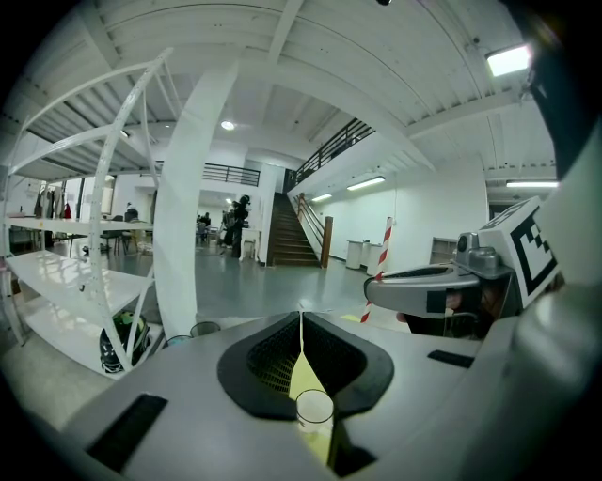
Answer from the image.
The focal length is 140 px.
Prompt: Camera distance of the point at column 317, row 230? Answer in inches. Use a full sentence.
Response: The distance between the lens and the point at column 317, row 230 is 153.3 inches.

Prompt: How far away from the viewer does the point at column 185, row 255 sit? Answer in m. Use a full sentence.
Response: The point at column 185, row 255 appears at a camera distance of 0.846 metres.

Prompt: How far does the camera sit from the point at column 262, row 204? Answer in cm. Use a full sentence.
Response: The camera is separated from the point at column 262, row 204 by 322.5 centimetres.

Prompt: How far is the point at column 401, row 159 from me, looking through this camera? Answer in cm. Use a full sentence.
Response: In camera coordinates, the point at column 401, row 159 has a depth of 234.8 centimetres.

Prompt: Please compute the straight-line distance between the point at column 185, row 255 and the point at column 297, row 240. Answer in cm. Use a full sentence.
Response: The point at column 185, row 255 and the point at column 297, row 240 sit about 328.1 centimetres from each other.

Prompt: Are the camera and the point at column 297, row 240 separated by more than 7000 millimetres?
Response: No.

